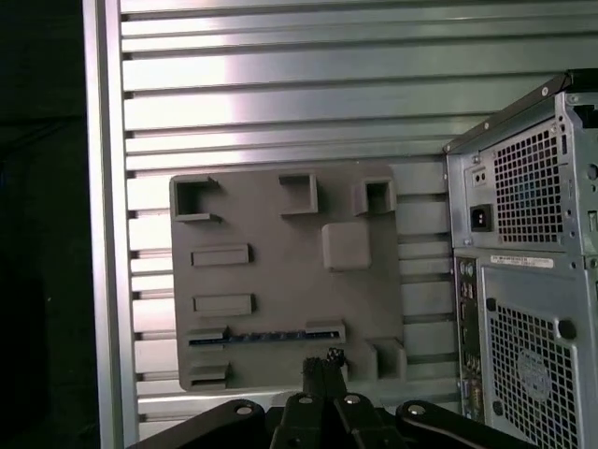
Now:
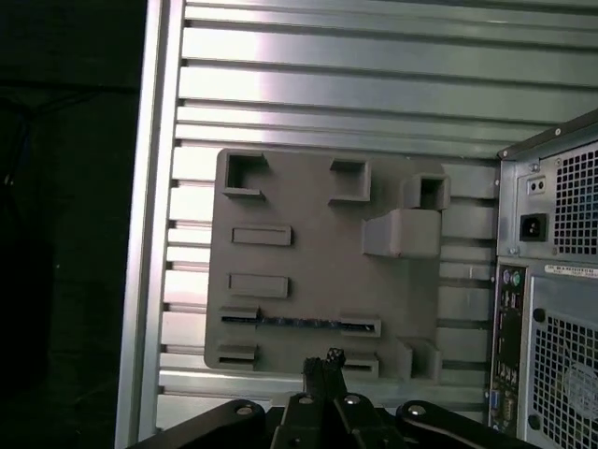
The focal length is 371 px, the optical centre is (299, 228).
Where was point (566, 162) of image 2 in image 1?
[500, 153]
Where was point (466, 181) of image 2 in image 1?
[416, 179]
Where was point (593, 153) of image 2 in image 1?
[520, 144]
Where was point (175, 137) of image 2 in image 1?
[126, 170]
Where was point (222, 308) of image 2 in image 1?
[190, 331]
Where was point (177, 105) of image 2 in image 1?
[125, 137]
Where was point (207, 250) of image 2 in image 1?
[171, 276]
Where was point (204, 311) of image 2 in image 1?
[174, 337]
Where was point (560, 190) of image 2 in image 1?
[498, 180]
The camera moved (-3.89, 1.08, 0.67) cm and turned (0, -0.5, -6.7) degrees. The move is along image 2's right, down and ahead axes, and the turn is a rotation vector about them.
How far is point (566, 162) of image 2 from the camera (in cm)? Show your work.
Match in image 1: (500, 153)
Lens distortion: small
With the camera's turn undone = (500, 153) rotated by (0, 0.5, 6.7) degrees = (512, 177)
Disparity in x = 512 − 566 = -54 px
Pixels from centre = 512 − 299 = 213 px
Depth = (focal length × move right − pixels from centre × move ahead) / disparity = (371 × (-3.89) − 213 × 0.67) / (-54) = (-1443.19 − 142.71) / (-54) = -1585.9 / (-54) = 29.4 cm
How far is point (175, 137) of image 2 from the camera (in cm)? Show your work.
Match in image 1: (126, 170)
Lens distortion: small
With the camera's turn undone = (126, 170) rotated by (0, 0.5, 6.7) degrees = (138, 151)
Disparity in x = 138 − 175 = -37 px
Pixels from centre = 138 − 299 = -161 px
Depth = (focal length × move right − pixels from centre × move ahead) / disparity = (371 × (-3.89) − (-161) × 0.67) / (-37) = (-1443.19 − (-107.87)) / (-37) = -1335.32 / (-37) = 36.1 cm
